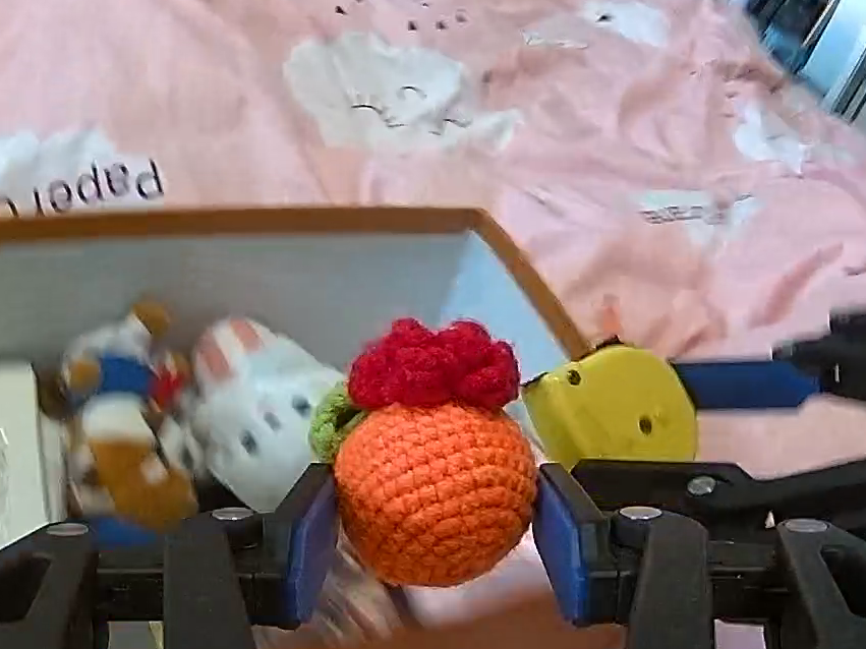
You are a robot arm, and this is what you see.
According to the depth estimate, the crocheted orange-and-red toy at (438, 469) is 12.0 cm from the camera.
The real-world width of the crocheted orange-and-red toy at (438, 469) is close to 3.4 cm.
